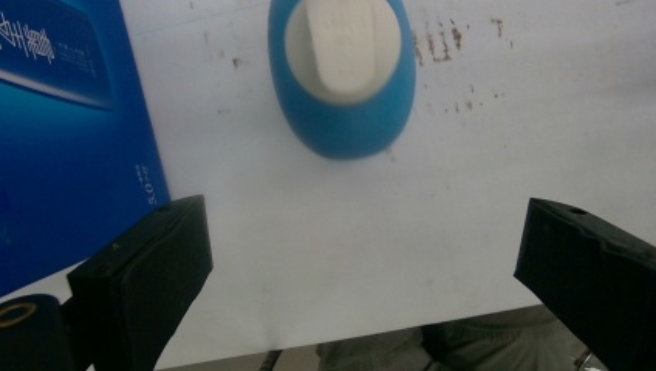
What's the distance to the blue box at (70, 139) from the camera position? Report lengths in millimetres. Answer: 198
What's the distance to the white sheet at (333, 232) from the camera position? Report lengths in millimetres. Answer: 294
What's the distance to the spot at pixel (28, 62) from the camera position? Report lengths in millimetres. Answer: 178
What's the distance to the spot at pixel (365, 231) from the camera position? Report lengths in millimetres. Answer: 292
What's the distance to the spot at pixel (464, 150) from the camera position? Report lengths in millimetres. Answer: 281
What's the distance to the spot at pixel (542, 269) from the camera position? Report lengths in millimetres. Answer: 86
